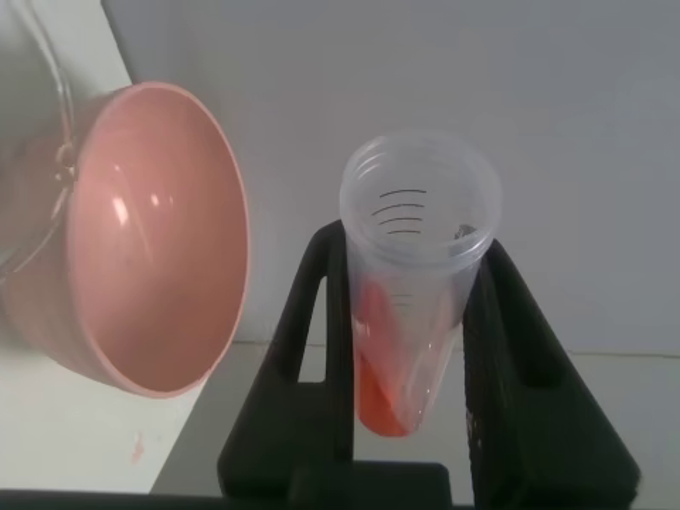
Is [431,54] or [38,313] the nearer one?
[38,313]

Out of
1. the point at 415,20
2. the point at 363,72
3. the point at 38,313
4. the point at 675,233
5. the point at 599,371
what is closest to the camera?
the point at 38,313

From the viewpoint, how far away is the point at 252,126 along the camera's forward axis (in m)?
0.31

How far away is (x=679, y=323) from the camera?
13.68 inches

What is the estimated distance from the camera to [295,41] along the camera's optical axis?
271mm

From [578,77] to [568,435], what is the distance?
250 millimetres

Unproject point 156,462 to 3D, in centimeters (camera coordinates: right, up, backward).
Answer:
(-12.9, -14.7, -32.9)

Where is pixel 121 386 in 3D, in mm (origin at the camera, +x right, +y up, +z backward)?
(-88, -53, -190)

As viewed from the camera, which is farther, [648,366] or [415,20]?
[648,366]

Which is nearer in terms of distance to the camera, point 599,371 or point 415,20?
point 415,20

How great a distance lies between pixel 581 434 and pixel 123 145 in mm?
241

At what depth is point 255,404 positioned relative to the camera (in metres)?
0.08

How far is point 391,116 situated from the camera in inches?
11.33

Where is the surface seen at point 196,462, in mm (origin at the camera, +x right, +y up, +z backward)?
(-106, -154, -344)

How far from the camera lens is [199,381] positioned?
0.788 ft

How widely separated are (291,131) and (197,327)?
5.44 inches

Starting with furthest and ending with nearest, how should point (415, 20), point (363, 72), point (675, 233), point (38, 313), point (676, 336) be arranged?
point (676, 336) → point (675, 233) → point (363, 72) → point (415, 20) → point (38, 313)

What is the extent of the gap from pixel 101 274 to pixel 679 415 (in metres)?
0.43

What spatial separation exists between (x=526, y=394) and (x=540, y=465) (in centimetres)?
1.3

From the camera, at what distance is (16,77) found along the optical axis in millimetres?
225

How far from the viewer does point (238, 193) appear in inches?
11.21

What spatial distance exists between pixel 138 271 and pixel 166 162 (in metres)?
0.06

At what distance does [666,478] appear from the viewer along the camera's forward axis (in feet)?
1.08
